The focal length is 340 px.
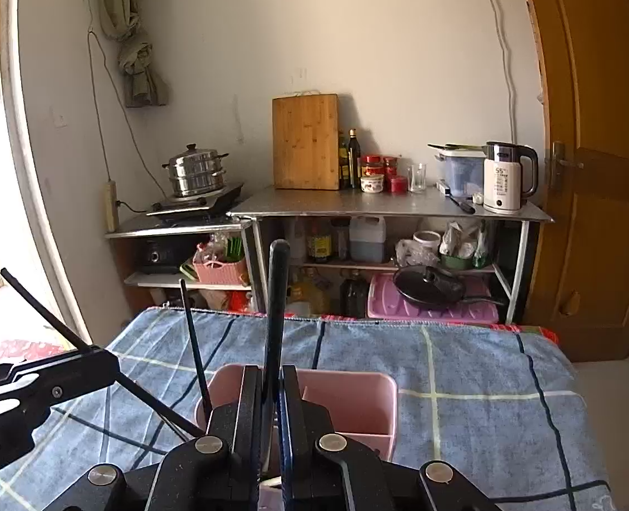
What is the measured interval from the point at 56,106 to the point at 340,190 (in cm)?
132.1

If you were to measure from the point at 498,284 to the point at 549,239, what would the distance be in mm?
323

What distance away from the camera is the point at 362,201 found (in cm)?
132.0

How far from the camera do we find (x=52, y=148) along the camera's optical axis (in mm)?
1063

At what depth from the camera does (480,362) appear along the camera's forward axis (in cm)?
44.6

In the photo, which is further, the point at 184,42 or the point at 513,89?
the point at 184,42

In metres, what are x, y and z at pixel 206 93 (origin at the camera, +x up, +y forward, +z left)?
(0.847, 1.558, 0.521)

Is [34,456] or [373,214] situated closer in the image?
[34,456]

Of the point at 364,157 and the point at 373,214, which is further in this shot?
the point at 364,157

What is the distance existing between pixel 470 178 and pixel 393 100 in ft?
1.61

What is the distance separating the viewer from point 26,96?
0.89m

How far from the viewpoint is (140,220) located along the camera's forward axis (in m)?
1.48

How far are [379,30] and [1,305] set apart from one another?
12.557 feet

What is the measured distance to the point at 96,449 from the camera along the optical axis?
31.8 centimetres

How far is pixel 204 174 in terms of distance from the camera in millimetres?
1394

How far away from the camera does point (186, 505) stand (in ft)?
0.17

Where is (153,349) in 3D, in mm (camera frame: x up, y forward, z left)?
(-159, 522, 273)

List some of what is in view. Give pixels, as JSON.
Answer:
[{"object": "black utensil handle", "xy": [276, 318]}]
